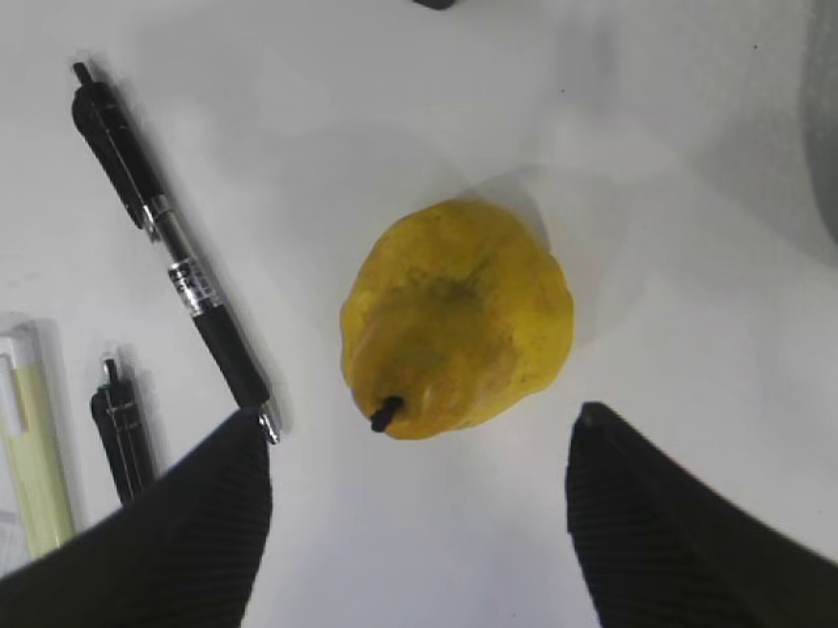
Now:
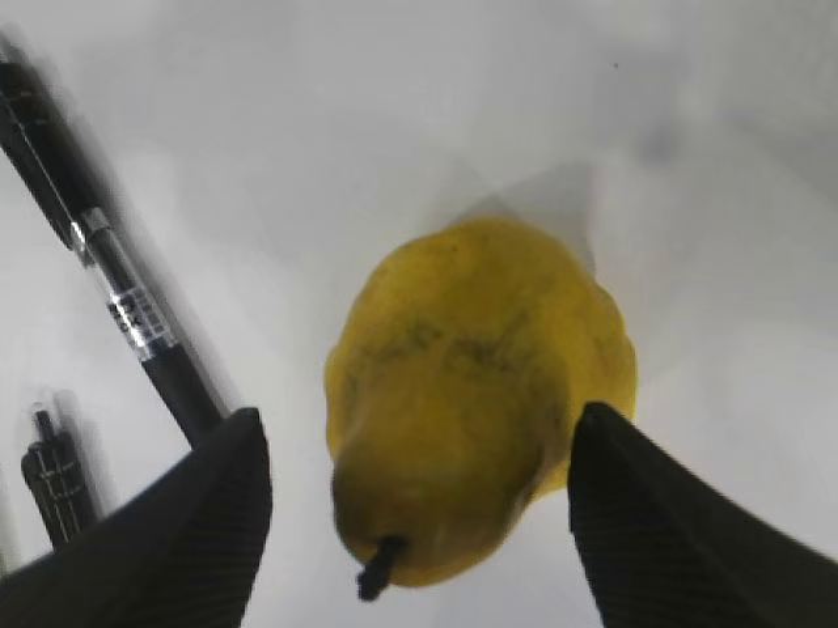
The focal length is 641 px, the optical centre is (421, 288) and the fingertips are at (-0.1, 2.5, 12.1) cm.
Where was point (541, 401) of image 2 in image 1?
[498, 317]
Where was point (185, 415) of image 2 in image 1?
[226, 362]
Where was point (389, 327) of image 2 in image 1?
[390, 273]
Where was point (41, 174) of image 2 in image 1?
[121, 168]
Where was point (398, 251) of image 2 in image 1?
[396, 224]
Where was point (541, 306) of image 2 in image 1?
[500, 255]
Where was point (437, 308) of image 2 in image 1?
[425, 257]
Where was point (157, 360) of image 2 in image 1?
[205, 316]
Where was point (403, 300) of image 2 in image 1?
[400, 254]
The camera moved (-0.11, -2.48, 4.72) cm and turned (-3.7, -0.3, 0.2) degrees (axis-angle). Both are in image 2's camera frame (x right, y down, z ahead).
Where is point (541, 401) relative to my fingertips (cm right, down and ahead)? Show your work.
Same point in image 1: (498, 317)
Lens distortion: small
With the camera's turn undone = (498, 317) rotated by (3.7, 0.3, -0.2) degrees = (501, 275)
Shift in y = 275 - 401 = -126 px
Pixels from centre = 275 - 288 = -13 px
Depth = (focal length · move down - pixels from centre · move ahead) / shift = (641 · (-2.48) - (-13) · 4.72) / (-126) = (-1589.68 - (-61.36)) / (-126) = -1528.32 / (-126) = 12.1 cm
Right of the camera = (x - centre x) · depth / focal length = (541 - 421) · 12.1 / 641 = 2.3 cm
Down from the camera = (y - centre y) · depth / focal length = (401 - 288) · 12.1 / 641 = 2.1 cm
From the fingertips = (right, down, depth) - fingertips = (2.3, 2.1, 12.1) - (-0.1, 2.5, 12.1) = (2.4, -0.4, 0.0) cm
Between the fingers? maybe
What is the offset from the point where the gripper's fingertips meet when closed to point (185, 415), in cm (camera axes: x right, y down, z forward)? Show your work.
Same point in image 1: (226, 362)
Lens distortion: small
With the camera's turn undone = (226, 362) rotated by (3.7, 0.3, -0.2) degrees = (231, 321)
Shift in y = 321 - 415 = -94 px
Pixels from centre = 321 - 288 = 33 px
Depth = (focal length · move down - pixels from centre · move ahead) / shift = (641 · (-2.48) - 33 · 4.72) / (-94) = (-1589.68 - 155.76) / (-94) = -1745.44 / (-94) = 18.6 cm
Right of the camera = (x - centre x) · depth / focal length = (185 - 421) · 18.6 / 641 = -6.8 cm
Down from the camera = (y - centre y) · depth / focal length = (415 - 288) · 18.6 / 641 = 3.7 cm
From the fingertips = (right, down, depth) - fingertips = (-6.8, 3.7, 18.6) - (-0.1, 2.5, 12.1) = (-6.7, 1.2, 6.5) cm
Between the fingers? no
